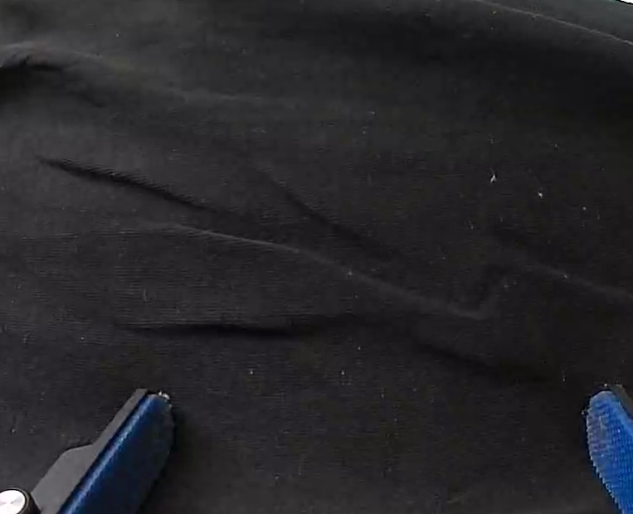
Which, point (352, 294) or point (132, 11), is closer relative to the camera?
point (352, 294)

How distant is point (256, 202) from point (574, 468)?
0.097 meters

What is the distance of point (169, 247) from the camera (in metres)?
0.122

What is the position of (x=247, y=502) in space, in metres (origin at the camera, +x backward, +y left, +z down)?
(-0.100, 0.016, 0.053)

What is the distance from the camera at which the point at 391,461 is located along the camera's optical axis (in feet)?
0.331

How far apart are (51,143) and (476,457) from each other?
145 millimetres

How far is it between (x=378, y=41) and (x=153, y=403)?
0.109m

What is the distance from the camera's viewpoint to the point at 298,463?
4.06 inches

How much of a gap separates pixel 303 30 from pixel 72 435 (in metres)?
0.125

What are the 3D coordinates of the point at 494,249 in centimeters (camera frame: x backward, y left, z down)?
(-11.2, -4.1, -0.2)

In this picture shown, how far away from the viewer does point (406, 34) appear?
130mm

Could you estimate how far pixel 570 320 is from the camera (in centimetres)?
10.3

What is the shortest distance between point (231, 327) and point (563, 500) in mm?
84

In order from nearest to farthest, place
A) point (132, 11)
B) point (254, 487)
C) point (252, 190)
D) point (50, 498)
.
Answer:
point (50, 498) → point (254, 487) → point (252, 190) → point (132, 11)

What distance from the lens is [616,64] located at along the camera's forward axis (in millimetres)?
115

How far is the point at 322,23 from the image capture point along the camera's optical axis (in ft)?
0.448

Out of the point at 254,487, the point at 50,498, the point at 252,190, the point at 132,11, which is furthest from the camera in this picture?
the point at 132,11

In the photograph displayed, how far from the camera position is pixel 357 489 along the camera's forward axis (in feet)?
0.326

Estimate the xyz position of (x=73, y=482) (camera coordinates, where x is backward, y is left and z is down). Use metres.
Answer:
(-0.077, 0.044, 0.039)

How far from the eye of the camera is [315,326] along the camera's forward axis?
112mm

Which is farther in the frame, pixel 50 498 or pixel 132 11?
pixel 132 11
